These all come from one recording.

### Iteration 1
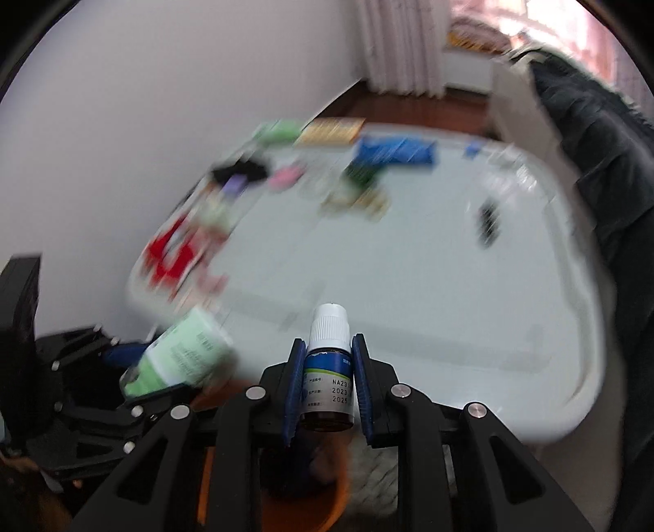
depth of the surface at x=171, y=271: 29.4 centimeters
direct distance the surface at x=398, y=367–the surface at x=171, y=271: 30.1 centimeters
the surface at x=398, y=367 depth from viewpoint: 19.6 centimeters
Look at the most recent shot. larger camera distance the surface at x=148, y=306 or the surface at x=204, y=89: the surface at x=204, y=89
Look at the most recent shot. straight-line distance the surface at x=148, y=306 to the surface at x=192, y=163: 52.4 centimeters

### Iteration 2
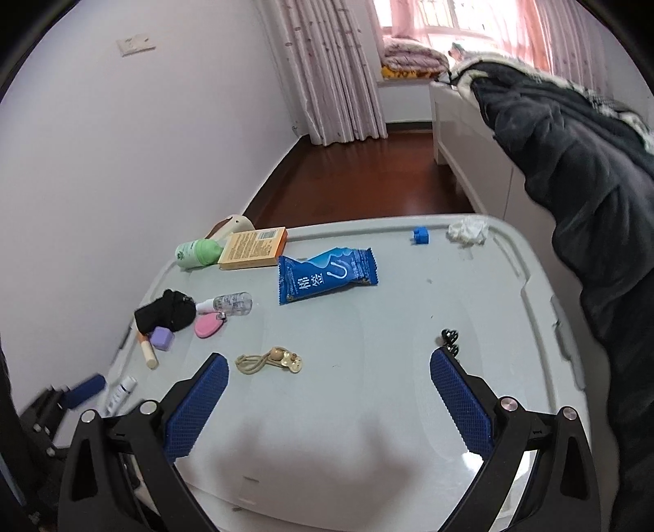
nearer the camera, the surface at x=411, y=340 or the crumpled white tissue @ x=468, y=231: the surface at x=411, y=340
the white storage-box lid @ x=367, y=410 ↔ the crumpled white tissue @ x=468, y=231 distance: 24.8 centimeters
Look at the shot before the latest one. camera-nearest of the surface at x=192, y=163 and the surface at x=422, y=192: the surface at x=422, y=192
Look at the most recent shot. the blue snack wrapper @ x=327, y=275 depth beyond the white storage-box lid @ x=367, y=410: 8.4 centimeters
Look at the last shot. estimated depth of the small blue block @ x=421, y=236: 31.0 centimeters
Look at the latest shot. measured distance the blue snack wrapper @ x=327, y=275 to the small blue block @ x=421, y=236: 13.5 centimeters
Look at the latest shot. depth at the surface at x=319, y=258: 29.9 centimeters
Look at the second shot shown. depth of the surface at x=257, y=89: 110.4 centimeters
